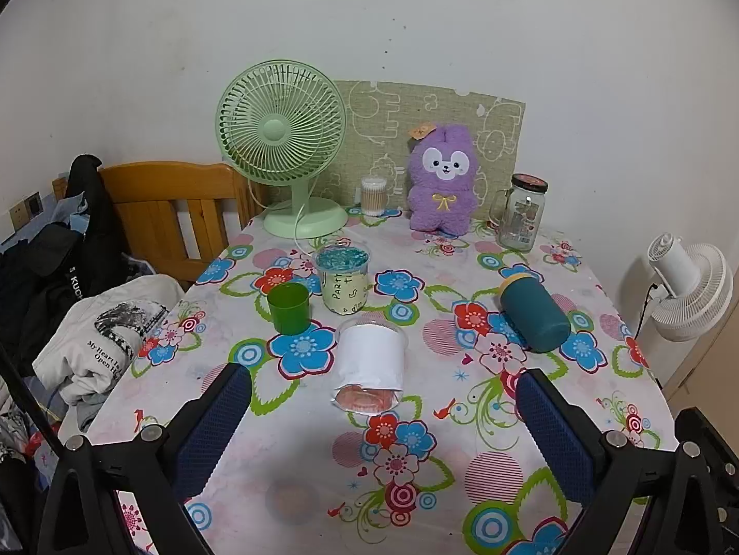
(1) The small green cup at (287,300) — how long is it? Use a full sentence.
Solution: Along its longest axis, the small green cup at (287,300) measures 2.6 inches.
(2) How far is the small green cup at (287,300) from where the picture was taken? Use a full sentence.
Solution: The distance between the lens and the small green cup at (287,300) is 15.4 inches.
